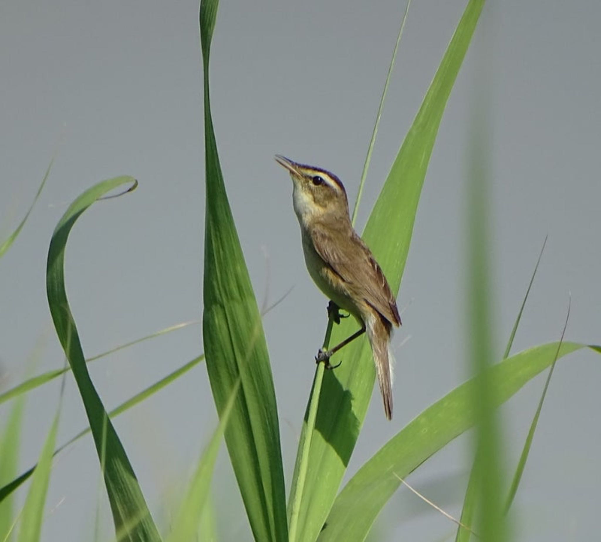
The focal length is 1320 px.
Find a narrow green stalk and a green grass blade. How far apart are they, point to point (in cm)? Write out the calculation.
Narrow green stalk: pixel (307, 439), depth ≈ 61.7 cm
Green grass blade: pixel (94, 408), depth ≈ 57.5 cm
Offset in the image plane ≈ 9.5 cm
Depth offset = 61.7 - 57.5 = 4.2 cm
Total distance = sqrt(offset in the image plane^2 + depth offset^2) = sqrt(9.5^2 + 4.2^2) = 10.4 cm
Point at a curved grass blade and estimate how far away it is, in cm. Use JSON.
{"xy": [532, 428], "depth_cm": 58.0}
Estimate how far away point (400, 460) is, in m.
0.634
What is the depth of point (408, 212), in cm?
70.2
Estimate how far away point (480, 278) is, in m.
0.389
